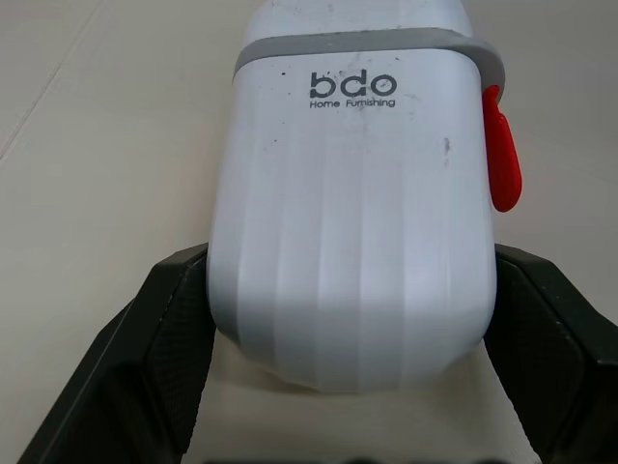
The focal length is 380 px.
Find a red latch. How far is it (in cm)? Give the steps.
Pixel: (503, 163)
Edge pixels: (496, 86), (508, 210)
Apparent size = √((508 − 496)² + (210 − 86)²) = 125 px
Physical size ≈ 3.1 cm
Depth = focal length × physical size / apparent size = 380 × 3.1 / 125 = 9.4 cm
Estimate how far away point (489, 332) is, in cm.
8.2
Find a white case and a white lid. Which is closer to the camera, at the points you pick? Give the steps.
White case: at (352, 258), depth ≈ 6.7 cm
White lid: at (280, 18), depth ≈ 9.3 cm
Compare the depths: 6.7 < 9.3
Answer: white case
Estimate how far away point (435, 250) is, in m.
0.067
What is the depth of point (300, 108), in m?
0.081
